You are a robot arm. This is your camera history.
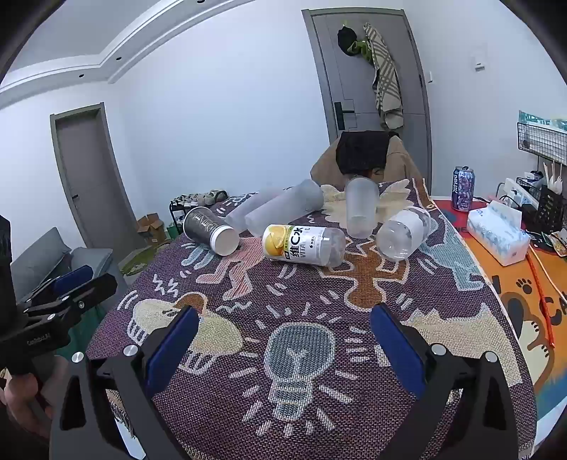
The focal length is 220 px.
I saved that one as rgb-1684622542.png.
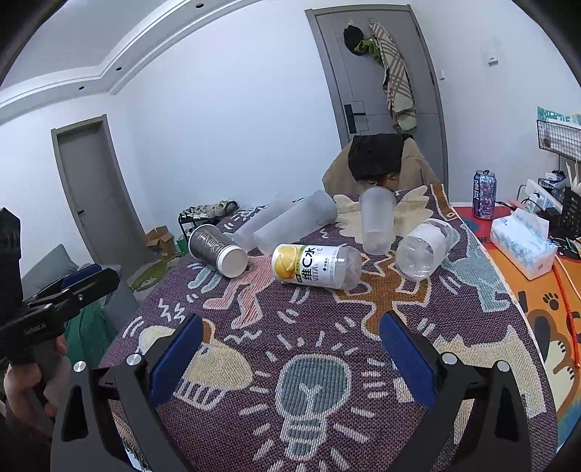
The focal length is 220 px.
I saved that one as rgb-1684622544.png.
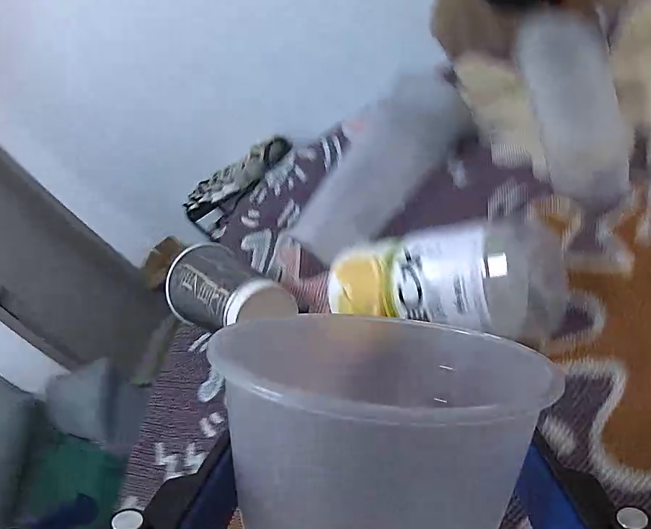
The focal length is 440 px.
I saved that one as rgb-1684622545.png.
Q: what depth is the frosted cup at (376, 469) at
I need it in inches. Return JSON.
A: {"value_in": 2.6}
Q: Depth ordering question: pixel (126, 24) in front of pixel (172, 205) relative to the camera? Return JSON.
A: {"value": true}
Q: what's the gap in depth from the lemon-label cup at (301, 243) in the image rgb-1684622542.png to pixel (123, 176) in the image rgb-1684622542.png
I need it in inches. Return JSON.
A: {"value_in": 71.9}
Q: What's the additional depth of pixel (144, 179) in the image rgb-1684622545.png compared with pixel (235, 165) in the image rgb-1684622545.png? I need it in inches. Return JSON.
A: {"value_in": 12.4}
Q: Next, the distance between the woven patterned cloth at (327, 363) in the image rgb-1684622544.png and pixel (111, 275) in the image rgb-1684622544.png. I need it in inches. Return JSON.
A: {"value_in": 9.0}
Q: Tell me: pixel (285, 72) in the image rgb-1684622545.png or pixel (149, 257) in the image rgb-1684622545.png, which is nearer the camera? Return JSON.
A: {"value": "pixel (285, 72) in the image rgb-1684622545.png"}
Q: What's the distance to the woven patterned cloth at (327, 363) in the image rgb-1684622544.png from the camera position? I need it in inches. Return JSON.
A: {"value_in": 8.8}
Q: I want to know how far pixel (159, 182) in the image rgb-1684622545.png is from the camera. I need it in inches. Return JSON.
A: {"value_in": 91.2}
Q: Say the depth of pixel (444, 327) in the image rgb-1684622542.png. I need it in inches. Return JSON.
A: {"value_in": 7.6}
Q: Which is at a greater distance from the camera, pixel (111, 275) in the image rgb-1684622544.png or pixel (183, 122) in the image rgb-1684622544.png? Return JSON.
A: {"value": "pixel (183, 122) in the image rgb-1684622544.png"}
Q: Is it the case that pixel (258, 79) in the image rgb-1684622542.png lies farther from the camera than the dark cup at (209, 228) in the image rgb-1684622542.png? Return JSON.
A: {"value": true}
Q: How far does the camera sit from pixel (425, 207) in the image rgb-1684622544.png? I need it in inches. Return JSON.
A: {"value_in": 18.8}
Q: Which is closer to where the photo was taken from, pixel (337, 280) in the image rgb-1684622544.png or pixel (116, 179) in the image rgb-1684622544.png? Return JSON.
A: {"value": "pixel (337, 280) in the image rgb-1684622544.png"}
